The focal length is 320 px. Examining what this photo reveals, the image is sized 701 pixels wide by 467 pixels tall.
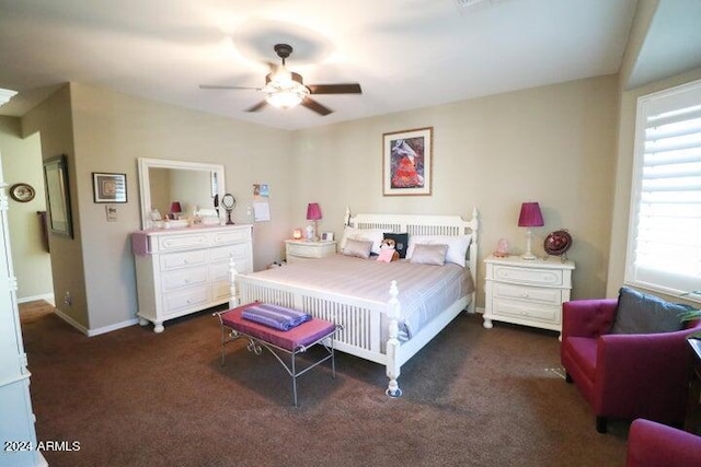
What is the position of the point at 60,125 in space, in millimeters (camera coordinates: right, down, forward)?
(-3199, -1197, 3525)

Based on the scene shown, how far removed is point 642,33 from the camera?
1.97m

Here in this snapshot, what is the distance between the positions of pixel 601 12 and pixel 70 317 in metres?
5.92

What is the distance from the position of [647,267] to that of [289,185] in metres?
4.82

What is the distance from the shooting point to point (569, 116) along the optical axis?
341 cm

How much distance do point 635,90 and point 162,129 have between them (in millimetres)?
4923

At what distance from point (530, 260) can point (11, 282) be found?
4.09m

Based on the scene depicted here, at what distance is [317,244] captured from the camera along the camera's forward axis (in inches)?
195

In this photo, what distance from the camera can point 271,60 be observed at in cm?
277

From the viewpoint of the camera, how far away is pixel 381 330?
8.04ft

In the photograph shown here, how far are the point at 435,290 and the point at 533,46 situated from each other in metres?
2.21

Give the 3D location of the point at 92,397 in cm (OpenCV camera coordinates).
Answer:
(-195, 124, 241)

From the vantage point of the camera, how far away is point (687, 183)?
7.72 feet

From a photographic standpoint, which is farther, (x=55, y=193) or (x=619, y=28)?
(x=55, y=193)

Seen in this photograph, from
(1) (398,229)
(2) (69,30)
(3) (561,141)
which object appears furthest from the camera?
(1) (398,229)

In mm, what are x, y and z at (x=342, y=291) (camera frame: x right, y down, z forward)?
(-70, 497, 2732)

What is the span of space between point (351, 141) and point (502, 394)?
3.87m

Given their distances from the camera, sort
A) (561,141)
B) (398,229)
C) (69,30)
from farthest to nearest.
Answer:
(398,229) > (561,141) > (69,30)

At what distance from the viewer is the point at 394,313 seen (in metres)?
2.33

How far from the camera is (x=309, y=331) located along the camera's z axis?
7.95 feet

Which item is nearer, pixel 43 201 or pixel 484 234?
pixel 484 234

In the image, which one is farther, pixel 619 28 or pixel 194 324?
pixel 194 324

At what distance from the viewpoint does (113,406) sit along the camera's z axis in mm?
2305
